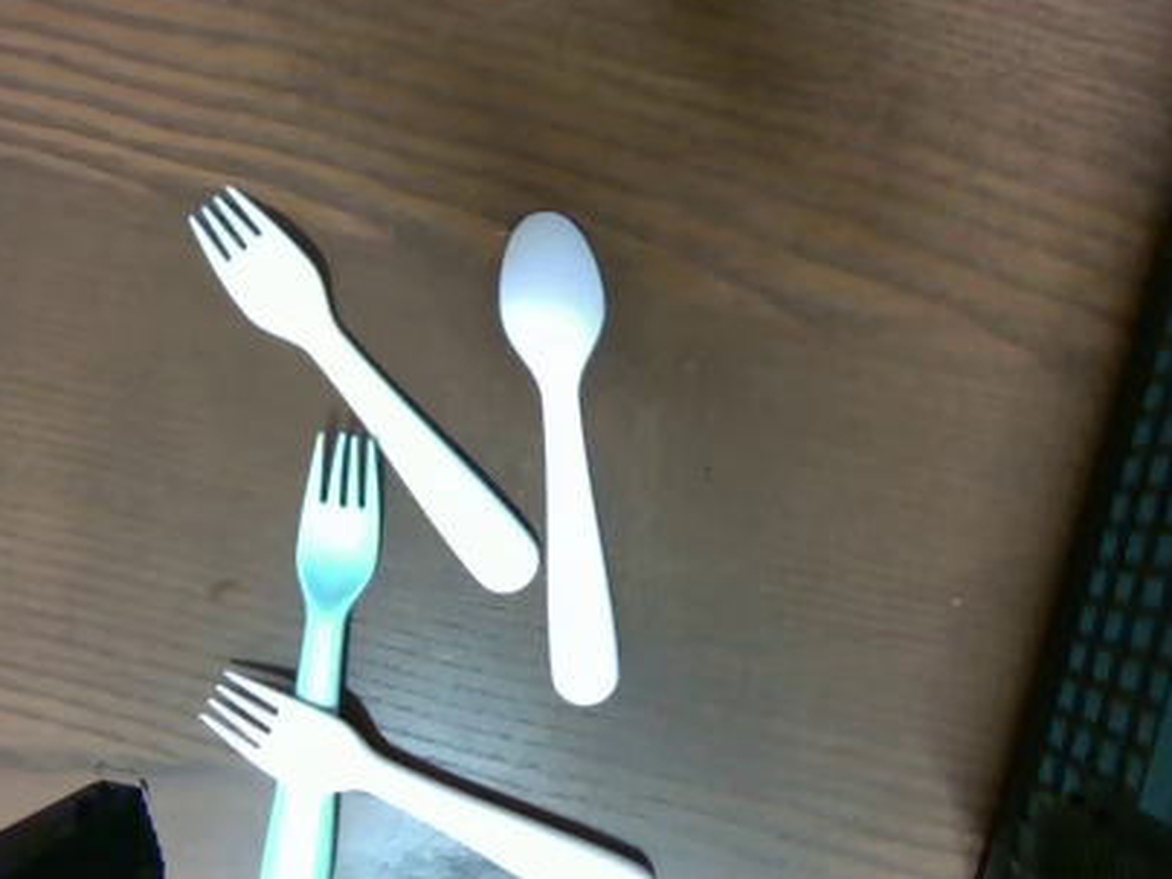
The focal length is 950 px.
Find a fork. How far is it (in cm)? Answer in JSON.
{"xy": [268, 274], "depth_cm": 30.0}
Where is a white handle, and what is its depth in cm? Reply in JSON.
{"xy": [488, 535], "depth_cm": 30.7}
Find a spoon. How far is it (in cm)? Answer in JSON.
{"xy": [552, 297], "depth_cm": 30.4}
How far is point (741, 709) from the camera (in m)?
0.32
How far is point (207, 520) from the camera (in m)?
0.31
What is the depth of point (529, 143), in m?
0.31
